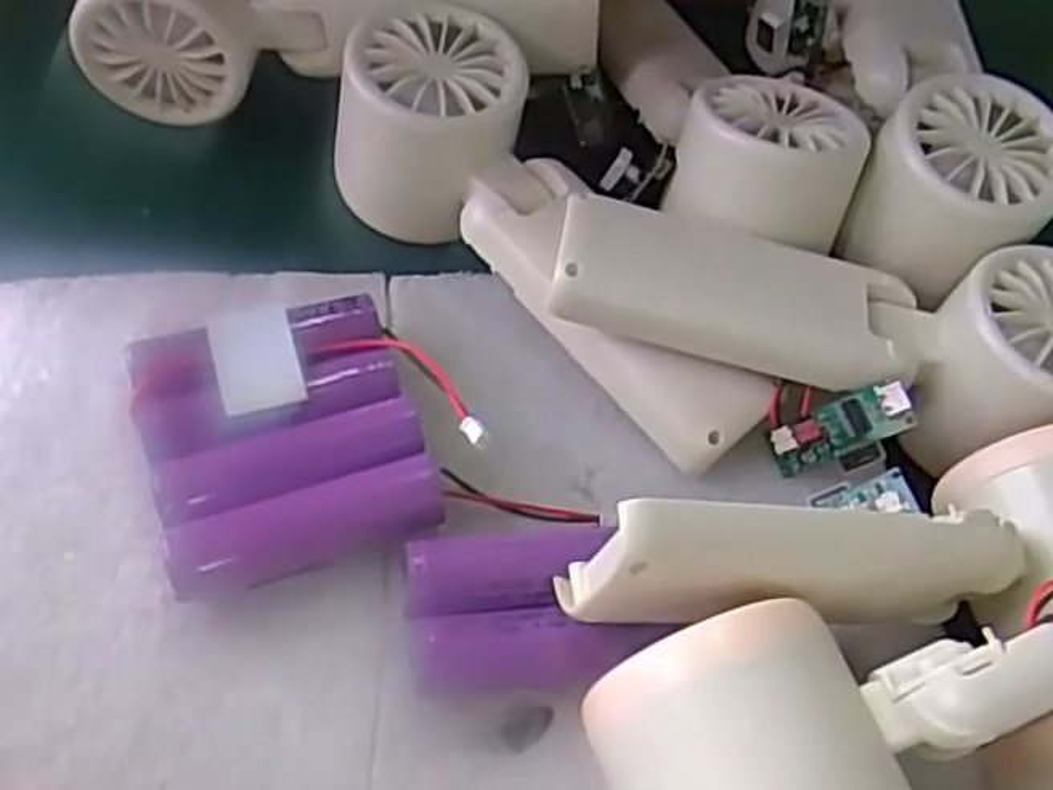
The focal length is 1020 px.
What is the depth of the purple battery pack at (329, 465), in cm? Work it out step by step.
Opposite edges: (159, 516), (480, 421)
Physical size ≈ 8.5 cm
Size in the image = √((480 − 159)² + (516 − 421)²) = 335 px
Distance from the camera = focal length × physical size ÷ size in the image = 1020 × 8.5 ÷ 335 = 25.9 cm
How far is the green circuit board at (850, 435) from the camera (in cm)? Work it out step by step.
Opposite edges: (768, 443), (908, 394)
Physical size ≈ 4.1 cm
Size in the image = √((908 − 768)² + (443 − 394)²) = 148 px
Distance from the camera = focal length × physical size ÷ size in the image = 1020 × 4.1 ÷ 148 = 28.3 cm
